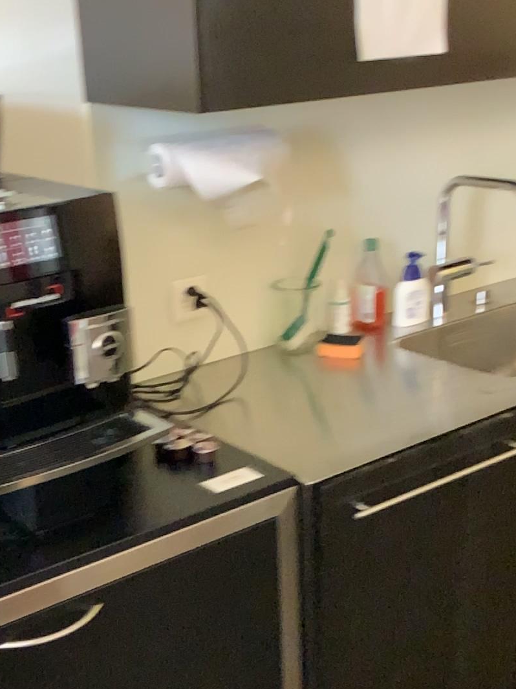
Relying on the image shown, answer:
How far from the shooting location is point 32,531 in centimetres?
145

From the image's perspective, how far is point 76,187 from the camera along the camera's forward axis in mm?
1848

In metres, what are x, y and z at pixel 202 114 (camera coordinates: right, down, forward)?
(-0.10, -0.43, 1.98)

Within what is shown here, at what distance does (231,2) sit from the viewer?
163cm

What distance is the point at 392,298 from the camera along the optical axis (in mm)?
2439

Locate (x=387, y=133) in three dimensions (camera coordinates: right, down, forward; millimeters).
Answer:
(295, -478, 2406)

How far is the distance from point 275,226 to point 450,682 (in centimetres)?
102

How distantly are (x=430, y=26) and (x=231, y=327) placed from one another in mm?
725

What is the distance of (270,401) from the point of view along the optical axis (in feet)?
6.55

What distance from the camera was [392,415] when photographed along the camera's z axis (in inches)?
72.8

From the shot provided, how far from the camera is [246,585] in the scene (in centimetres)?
160

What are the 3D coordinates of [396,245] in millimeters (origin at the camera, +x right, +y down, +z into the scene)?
(332, -235, 2495)

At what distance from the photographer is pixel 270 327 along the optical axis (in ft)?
7.56

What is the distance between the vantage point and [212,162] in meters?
1.92
